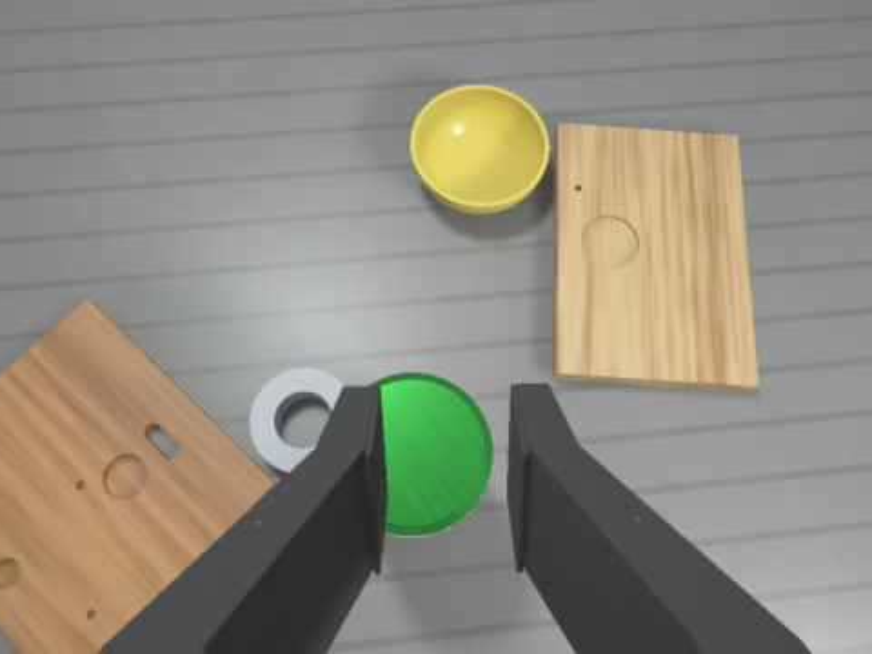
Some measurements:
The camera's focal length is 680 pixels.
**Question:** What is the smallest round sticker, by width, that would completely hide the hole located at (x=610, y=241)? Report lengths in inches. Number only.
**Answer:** 1.4

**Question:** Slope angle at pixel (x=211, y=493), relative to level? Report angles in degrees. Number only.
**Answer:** 0

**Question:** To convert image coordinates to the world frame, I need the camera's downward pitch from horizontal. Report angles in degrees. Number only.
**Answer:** 73

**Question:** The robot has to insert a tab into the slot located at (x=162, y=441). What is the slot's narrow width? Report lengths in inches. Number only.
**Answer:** 0.4

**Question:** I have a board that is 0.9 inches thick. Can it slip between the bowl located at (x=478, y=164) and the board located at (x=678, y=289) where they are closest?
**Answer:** no

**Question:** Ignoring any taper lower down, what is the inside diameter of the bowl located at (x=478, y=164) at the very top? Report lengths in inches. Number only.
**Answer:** 3.1

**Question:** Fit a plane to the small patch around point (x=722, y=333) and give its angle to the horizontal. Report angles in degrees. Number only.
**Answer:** 0

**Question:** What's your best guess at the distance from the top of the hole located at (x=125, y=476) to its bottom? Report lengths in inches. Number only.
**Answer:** 0.2

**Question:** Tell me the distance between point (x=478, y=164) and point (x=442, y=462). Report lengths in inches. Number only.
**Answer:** 9.3

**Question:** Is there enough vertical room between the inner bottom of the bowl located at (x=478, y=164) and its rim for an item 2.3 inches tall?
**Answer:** no

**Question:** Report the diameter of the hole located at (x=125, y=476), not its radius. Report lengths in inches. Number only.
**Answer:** 1.0

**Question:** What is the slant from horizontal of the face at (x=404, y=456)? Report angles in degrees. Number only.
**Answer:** 0

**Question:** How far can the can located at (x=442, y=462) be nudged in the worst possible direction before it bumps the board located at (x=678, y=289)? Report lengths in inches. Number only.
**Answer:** 2.7

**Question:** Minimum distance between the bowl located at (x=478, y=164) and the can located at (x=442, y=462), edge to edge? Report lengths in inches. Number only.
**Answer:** 4.9

